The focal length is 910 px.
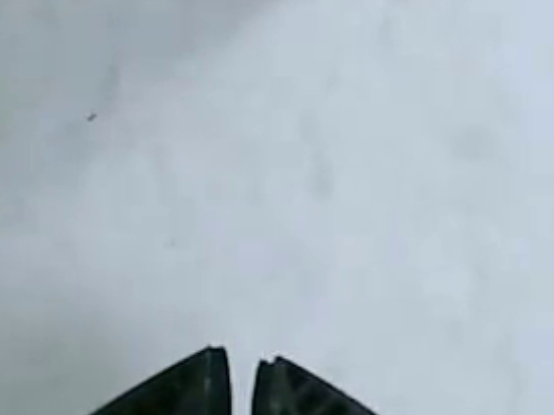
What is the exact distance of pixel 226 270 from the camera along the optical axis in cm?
18.9

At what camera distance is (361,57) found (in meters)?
0.206

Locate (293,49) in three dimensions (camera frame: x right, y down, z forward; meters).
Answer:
(0.004, -0.035, 0.208)

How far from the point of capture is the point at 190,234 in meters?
0.192

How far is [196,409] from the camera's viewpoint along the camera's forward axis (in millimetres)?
124

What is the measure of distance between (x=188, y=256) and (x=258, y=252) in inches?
0.58

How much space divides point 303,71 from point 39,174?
62 mm

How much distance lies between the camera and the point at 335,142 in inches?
7.82

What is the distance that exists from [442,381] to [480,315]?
16 mm

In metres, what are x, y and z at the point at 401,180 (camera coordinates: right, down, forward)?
(0.027, -0.006, 0.195)

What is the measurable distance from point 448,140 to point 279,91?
39 millimetres

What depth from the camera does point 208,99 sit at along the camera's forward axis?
0.204 m

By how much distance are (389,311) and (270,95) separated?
0.055 meters

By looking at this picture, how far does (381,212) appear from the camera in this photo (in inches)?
7.57

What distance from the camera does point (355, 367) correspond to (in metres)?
0.180

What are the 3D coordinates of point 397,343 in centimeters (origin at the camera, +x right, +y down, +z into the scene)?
(2.4, 2.7, 18.2)

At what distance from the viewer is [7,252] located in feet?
0.630

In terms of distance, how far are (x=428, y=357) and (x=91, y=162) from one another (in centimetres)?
8.3
